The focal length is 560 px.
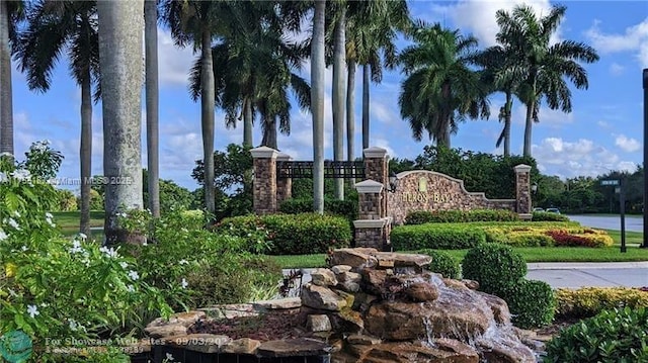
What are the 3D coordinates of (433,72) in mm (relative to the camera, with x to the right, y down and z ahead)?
(6774, -6743, 34562)

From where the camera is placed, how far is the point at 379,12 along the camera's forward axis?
19.6 m

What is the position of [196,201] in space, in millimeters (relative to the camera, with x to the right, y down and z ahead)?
(-5834, 930, 25734)

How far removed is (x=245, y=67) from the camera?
24703mm

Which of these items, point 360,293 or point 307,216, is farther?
point 307,216

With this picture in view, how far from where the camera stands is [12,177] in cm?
291

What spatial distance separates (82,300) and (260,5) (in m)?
20.0

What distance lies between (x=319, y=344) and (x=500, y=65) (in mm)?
33911

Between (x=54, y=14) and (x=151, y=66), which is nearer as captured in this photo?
(x=151, y=66)

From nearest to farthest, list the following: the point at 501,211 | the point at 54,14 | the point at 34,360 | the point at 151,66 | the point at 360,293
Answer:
the point at 34,360
the point at 360,293
the point at 151,66
the point at 54,14
the point at 501,211

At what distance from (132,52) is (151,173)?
31.9 feet

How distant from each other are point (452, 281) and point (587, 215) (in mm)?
54457

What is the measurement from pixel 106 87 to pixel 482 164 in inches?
943

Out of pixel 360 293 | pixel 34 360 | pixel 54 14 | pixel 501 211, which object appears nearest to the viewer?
pixel 34 360

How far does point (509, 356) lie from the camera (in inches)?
213

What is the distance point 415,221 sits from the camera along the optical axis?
22047mm

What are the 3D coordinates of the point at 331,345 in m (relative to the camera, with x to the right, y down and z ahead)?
(0.07, 1.46, 4.98)

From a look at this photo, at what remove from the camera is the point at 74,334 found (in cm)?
315

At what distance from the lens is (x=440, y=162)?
1125 inches

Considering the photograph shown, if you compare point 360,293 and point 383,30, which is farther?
point 383,30

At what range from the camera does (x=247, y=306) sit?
5.79 m

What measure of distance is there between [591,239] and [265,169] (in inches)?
420

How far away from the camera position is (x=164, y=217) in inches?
229
